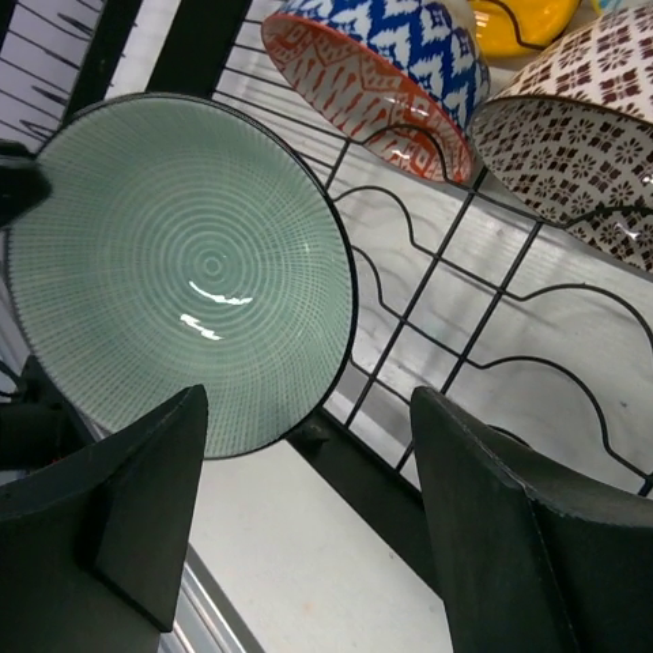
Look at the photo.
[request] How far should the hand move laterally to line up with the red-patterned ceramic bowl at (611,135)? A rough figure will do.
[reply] 12 cm to the right, approximately.
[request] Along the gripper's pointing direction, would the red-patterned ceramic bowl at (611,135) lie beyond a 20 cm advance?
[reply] no
